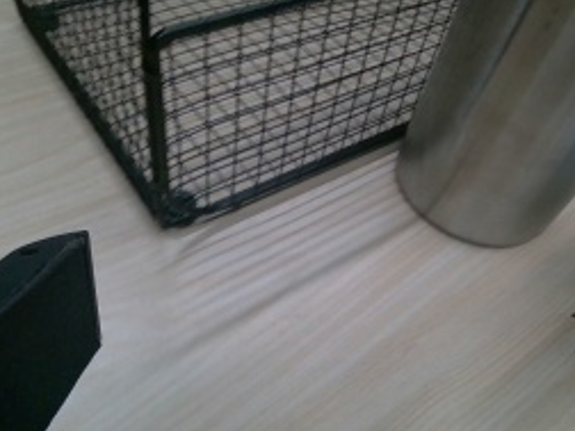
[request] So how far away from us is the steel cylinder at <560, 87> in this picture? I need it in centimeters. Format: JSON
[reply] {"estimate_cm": 17.5}
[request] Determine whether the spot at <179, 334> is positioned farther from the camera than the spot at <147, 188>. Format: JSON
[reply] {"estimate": false}
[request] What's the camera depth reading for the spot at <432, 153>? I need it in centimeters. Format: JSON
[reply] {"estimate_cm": 22.8}
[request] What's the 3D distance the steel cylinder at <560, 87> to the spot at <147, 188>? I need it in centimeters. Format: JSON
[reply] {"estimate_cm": 17.6}
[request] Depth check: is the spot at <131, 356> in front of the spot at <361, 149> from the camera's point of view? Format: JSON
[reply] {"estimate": true}
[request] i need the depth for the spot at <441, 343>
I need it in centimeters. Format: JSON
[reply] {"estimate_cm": 20.7}
